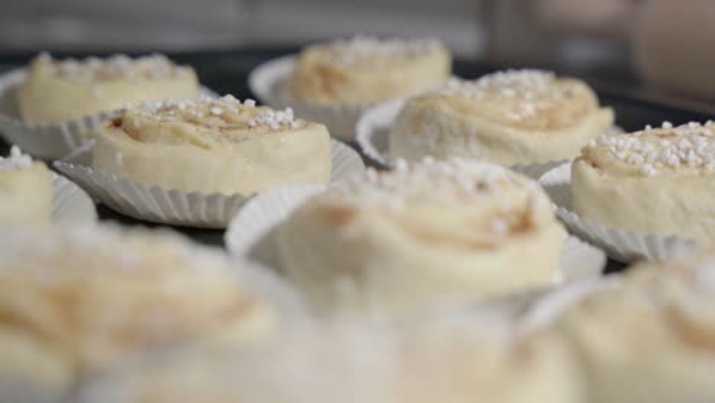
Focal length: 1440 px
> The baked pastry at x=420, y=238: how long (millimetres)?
About 74 mm.
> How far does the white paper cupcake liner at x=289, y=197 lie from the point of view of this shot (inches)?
About 16.9 in.
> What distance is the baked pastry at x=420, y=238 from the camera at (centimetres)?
About 37.6 cm.
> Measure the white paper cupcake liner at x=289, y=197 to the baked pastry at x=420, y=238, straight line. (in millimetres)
About 66 mm.
